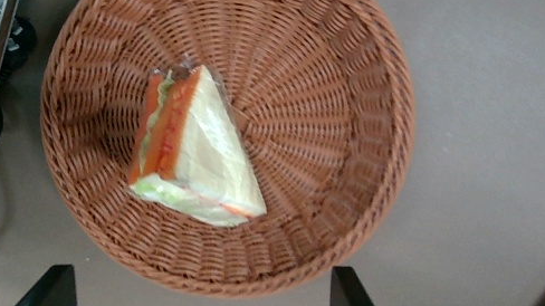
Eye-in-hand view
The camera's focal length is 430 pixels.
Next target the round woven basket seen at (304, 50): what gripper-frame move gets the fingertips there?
Should be 6.8 centimeters to the right, 8.8 centimeters up and 21.2 centimeters forward.
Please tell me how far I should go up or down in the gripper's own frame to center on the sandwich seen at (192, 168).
That's 1.1 centimeters up, gripper frame.
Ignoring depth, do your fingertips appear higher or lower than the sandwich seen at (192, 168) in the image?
The fingertips are lower in the image.
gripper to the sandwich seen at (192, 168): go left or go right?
Easy: left.
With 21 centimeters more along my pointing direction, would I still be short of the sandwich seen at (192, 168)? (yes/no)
No.
